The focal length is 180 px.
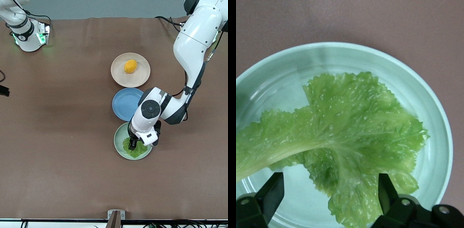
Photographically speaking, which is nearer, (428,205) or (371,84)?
(371,84)

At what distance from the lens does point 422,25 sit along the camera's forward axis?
15.4cm

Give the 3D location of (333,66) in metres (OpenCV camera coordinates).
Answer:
(-0.012, -0.036, 0.138)

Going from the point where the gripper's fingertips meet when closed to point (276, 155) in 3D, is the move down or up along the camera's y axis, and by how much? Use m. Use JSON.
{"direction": "up", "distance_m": 0.033}

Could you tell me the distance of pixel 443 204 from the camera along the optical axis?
10.7 cm

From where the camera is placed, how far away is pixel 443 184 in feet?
0.53

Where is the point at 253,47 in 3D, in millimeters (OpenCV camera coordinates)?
(-76, -52, 141)

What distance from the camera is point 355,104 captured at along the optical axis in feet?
0.48

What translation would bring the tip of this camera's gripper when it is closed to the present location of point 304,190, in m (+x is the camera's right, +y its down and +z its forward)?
(-0.026, 0.007, 0.006)

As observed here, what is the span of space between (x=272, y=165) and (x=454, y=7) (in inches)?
7.91

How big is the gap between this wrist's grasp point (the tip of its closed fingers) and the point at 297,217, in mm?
51

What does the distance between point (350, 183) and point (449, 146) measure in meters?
0.09

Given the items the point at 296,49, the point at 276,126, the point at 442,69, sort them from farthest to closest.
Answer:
the point at 442,69, the point at 276,126, the point at 296,49

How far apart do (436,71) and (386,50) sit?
0.05 metres

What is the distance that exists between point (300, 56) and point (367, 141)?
8.0cm

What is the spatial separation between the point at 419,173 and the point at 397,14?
13.9cm

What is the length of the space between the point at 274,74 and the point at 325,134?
57mm

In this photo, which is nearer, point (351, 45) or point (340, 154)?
point (351, 45)

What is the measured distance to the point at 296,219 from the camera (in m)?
0.17

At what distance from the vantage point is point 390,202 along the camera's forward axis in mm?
117

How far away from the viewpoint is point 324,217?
0.18m

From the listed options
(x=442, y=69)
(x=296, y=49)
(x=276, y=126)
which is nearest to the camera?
(x=296, y=49)

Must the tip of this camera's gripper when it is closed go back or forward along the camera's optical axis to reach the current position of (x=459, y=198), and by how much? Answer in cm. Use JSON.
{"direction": "forward", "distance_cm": 4.0}

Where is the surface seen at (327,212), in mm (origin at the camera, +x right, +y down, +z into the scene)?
(-22, 97, 177)

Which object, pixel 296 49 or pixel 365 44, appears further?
pixel 365 44

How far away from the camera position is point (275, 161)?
13.6 cm

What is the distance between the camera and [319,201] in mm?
174
